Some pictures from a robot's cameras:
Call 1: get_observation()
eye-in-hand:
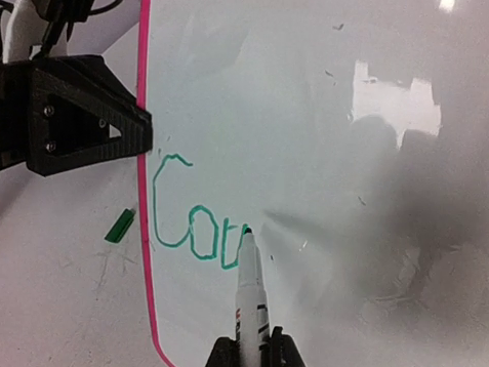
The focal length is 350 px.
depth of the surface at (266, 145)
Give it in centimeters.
Approximately 14.2 cm
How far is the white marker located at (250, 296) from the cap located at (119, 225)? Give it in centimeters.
Approximately 30.0 cm
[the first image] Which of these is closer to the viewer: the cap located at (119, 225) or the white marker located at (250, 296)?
The white marker
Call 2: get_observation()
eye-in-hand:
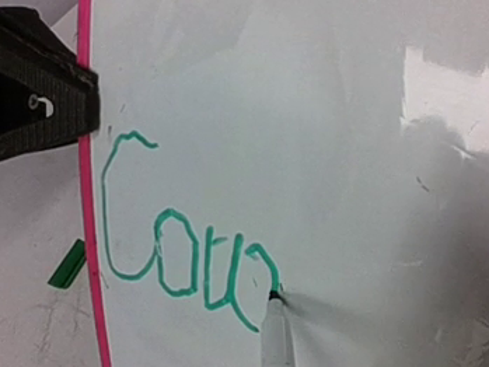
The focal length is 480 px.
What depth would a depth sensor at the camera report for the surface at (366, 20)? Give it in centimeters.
Approximately 10.3 cm
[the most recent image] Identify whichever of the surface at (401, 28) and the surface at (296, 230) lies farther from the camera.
The surface at (296, 230)
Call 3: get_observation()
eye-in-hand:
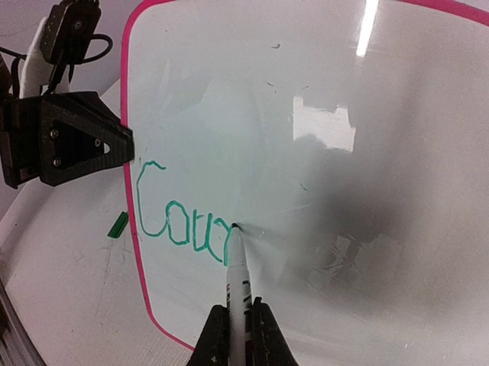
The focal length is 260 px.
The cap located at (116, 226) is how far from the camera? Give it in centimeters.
Approximately 34.9 cm
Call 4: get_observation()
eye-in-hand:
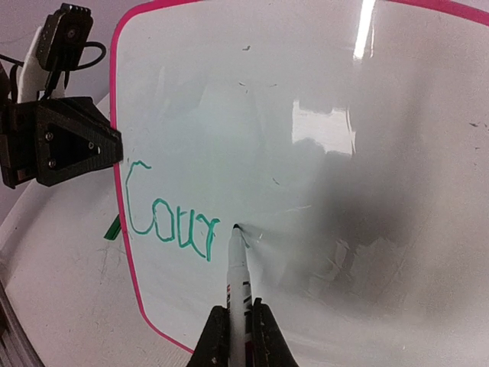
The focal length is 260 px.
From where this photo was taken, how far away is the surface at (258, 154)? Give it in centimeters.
Approximately 12.4 cm
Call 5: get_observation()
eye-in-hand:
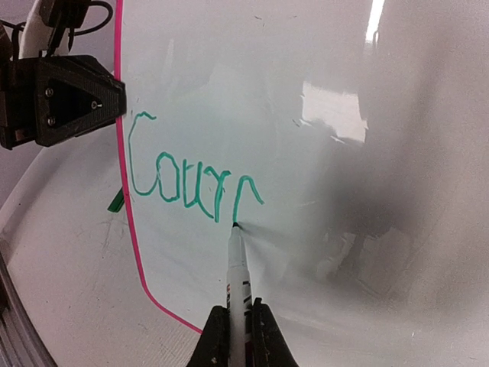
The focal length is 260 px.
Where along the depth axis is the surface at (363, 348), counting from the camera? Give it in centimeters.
Approximately 12.9 cm
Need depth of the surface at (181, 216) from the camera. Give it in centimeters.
Approximately 16.0 cm
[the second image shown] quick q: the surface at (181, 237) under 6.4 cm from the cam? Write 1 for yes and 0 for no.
0
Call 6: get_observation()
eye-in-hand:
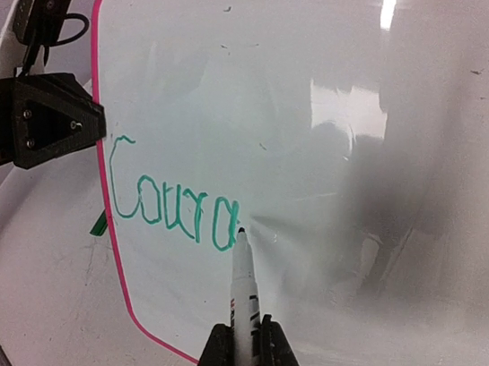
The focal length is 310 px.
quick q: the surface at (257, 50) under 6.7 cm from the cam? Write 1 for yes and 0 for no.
0
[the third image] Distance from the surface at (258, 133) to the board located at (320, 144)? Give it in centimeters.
Approximately 2.9 cm
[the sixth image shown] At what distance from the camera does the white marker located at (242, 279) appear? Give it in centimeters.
Approximately 11.5 cm
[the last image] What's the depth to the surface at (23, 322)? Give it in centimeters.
Approximately 32.0 cm
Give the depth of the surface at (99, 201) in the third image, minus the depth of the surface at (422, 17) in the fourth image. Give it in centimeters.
31.9 cm
